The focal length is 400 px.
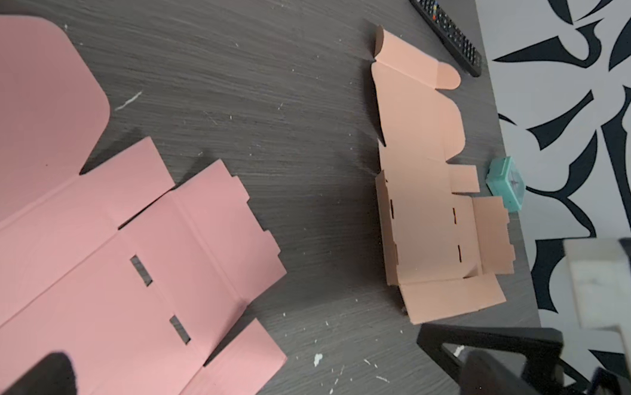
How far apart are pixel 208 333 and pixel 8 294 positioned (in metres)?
0.125

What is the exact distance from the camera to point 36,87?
208 millimetres

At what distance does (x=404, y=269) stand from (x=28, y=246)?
0.359 m

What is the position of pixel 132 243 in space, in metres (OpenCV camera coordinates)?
(-0.116, 0.026, 0.244)

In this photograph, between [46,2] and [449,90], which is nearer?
[46,2]

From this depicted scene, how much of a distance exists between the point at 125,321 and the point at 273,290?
0.119 metres

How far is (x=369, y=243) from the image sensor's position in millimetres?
422

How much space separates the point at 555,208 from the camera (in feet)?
2.496

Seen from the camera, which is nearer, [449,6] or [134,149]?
[134,149]

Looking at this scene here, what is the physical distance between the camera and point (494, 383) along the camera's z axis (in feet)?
0.303

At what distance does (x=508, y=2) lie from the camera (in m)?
0.803

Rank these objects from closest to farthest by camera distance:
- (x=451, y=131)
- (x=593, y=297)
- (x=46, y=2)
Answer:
(x=593, y=297) → (x=46, y=2) → (x=451, y=131)

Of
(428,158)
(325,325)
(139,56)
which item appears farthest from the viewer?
(428,158)

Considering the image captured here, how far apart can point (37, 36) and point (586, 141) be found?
80.0cm

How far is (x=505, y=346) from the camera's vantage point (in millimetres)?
270

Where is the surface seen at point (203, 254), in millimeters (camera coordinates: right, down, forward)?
(-79, 36, 276)

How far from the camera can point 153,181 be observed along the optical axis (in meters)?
0.257

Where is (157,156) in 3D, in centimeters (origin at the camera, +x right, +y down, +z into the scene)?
(-10.8, -2.6, 26.0)

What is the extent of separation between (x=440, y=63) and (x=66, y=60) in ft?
1.634

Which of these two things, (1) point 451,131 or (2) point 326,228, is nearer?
(2) point 326,228

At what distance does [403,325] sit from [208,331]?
0.233m

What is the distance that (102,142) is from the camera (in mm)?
236

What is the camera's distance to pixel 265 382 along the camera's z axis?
305 millimetres
